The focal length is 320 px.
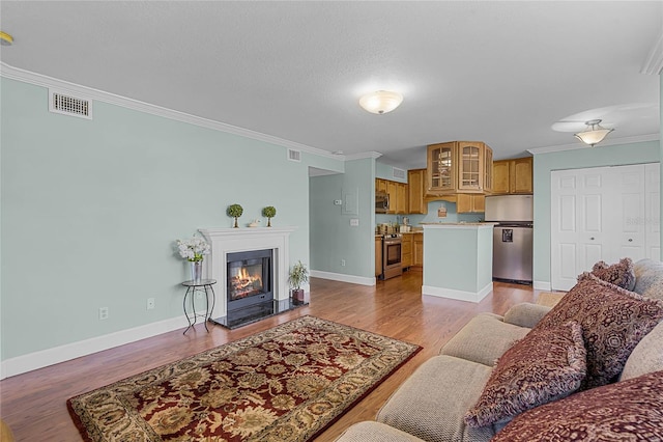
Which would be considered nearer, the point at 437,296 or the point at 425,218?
the point at 437,296

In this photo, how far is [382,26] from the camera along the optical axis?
2.03 metres

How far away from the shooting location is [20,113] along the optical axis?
267 centimetres

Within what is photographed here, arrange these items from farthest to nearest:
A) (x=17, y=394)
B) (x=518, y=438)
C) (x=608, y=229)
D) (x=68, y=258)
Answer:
1. (x=608, y=229)
2. (x=68, y=258)
3. (x=17, y=394)
4. (x=518, y=438)

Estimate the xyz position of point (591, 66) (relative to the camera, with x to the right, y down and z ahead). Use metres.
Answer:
(2.07, -1.23, 2.57)

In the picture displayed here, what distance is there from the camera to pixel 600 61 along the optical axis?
8.17ft

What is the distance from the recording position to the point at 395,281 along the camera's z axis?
6.48 metres

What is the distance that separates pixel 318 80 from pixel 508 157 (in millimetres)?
4920

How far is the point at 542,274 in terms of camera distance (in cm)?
572

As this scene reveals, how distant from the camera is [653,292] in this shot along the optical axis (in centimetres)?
155

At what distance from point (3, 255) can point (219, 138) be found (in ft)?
7.76

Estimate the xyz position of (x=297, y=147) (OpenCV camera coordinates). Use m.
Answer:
(-0.54, -1.18, 5.21)

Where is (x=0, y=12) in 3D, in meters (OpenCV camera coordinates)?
(-1.95, -1.22, 1.90)

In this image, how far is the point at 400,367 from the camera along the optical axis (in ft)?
9.07

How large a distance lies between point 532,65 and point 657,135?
378cm

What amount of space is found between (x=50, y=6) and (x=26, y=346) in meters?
2.60

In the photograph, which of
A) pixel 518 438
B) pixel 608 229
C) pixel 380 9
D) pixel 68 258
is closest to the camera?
pixel 518 438

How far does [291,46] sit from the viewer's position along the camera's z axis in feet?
7.40

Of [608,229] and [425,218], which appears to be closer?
[608,229]

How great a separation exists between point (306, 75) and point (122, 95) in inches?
74.6

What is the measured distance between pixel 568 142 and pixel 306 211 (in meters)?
4.33

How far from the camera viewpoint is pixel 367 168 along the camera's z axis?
6.02 meters
